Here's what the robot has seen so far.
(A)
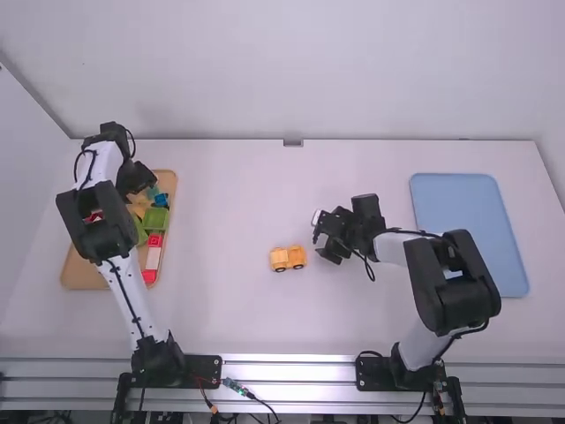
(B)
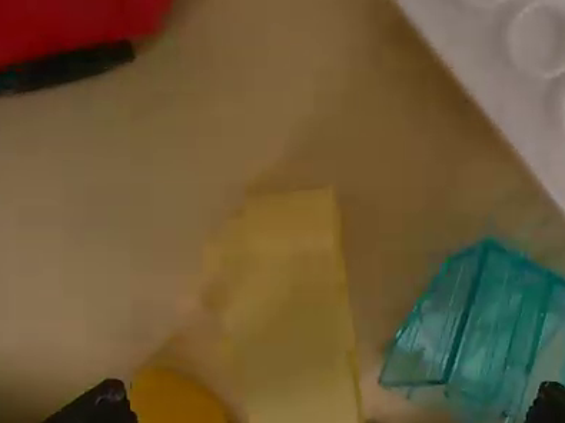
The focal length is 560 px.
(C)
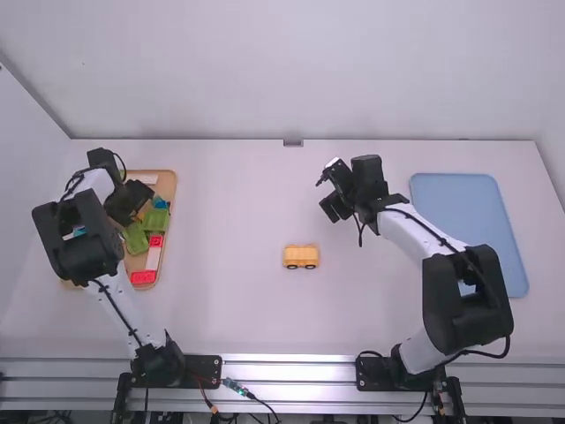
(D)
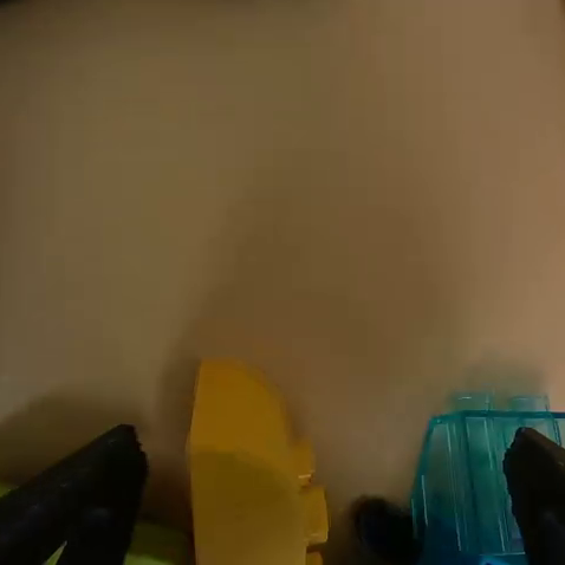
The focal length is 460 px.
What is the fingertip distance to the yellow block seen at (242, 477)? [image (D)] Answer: roughly 0.9 inches
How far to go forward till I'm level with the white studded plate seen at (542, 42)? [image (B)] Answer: roughly 1.3 inches
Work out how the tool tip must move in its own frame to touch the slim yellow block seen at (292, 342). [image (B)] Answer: left by 0.2 inches, up by 0.4 inches and forward by 0.2 inches
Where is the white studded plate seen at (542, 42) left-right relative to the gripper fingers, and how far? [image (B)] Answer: right by 1.5 inches
